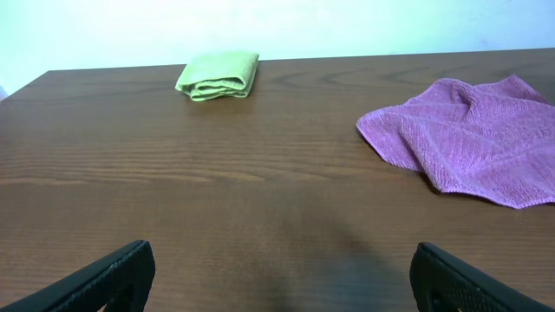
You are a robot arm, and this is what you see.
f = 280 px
[request] Which direction, right or left, would a robot push the purple cloth near [469, 133] to get it to the green cloth near [217, 76]?
a. left b. right
[reply] a. left
[request] To land on the green cloth near [217, 76], should the purple cloth near [469, 133] move up or down on screen?
a. down b. up
[reply] b. up
[request] Does the gripper overshoot the purple cloth near [469, 133] with its fingertips when it advances 200 mm in its pointing direction?
a. No b. Yes
[reply] a. No
[request] Is the gripper's fingertip position short of the green cloth near [217, 76] after moving 700 mm forward?
a. Yes b. No
[reply] b. No
